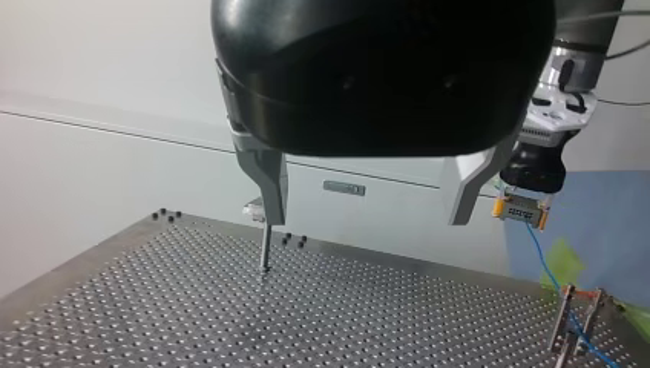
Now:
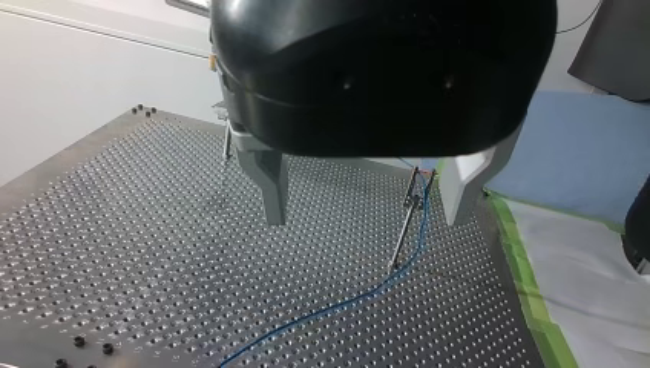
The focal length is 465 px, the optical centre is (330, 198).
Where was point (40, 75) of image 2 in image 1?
[68, 183]
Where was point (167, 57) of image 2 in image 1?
[203, 156]
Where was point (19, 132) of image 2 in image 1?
[42, 245]
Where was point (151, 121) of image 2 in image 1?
[173, 228]
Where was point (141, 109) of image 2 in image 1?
[164, 214]
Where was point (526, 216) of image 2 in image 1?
out of view
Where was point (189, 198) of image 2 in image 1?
[209, 337]
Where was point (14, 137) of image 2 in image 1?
[37, 250]
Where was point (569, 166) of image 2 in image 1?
out of view
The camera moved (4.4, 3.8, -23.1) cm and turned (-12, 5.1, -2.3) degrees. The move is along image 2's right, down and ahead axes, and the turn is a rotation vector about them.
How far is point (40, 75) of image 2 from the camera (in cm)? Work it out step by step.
Same point in image 1: (68, 183)
Lens distortion: small
With the camera's turn undone = (68, 183) rotated by (12, -5.1, 2.3) degrees = (3, 67)
Shift in x = 3 − 40 = -37 px
Pixels from centre = 3 − 330 = -327 px
Depth = (focal length × move right − pixels from centre × move ahead) / shift = (465 × 4.4 − (-327) × (-23.1)) / (-37) = (2046 − 7553.7) / (-37) = -5507.7 / (-37) = 148.9 cm
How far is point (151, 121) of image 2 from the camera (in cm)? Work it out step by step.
Same point in image 1: (173, 228)
Lens distortion: small
With the camera's turn undone = (173, 228) rotated by (12, -5.1, 2.3) degrees = (124, 122)
Shift in x = 124 − 151 = -27 px
Pixels from centre = 124 − 330 = -206 px
Depth = (focal length × move right − pixels from centre × move ahead) / shift = (465 × 4.4 − (-206) × (-23.1)) / (-27) = (2046 − 4758.6) / (-27) = -2712.6 / (-27) = 100.5 cm
